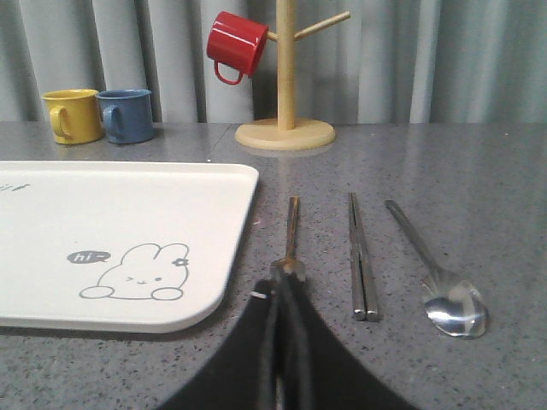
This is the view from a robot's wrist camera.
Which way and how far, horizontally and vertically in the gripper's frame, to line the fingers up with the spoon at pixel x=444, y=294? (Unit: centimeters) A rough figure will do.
right: 11 centimeters and down: 8 centimeters
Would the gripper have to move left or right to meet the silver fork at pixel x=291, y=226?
right
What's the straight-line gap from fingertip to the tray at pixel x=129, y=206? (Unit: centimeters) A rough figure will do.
about 32 centimeters
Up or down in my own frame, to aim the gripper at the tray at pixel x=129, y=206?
down
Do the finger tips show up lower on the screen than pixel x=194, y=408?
no
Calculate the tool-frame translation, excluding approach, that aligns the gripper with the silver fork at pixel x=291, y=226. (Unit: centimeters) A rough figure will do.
right: 1 centimeter and down: 8 centimeters
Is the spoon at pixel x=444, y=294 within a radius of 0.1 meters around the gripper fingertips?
no
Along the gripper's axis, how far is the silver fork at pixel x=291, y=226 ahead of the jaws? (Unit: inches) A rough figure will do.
about 9 inches
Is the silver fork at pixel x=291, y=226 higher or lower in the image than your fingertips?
higher
